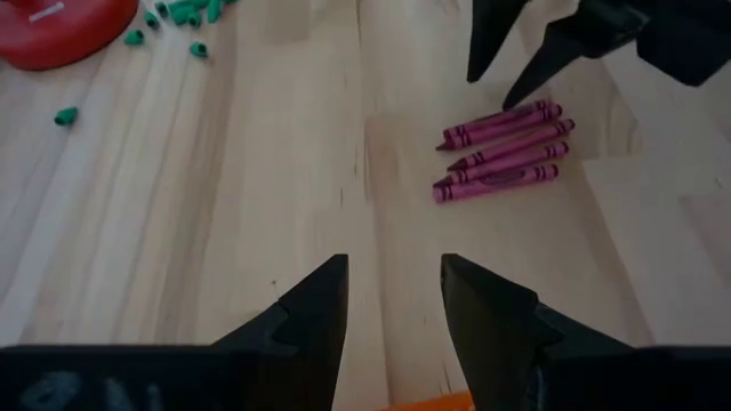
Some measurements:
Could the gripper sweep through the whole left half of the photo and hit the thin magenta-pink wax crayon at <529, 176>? No
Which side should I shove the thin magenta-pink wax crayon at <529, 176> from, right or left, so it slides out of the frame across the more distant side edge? Right
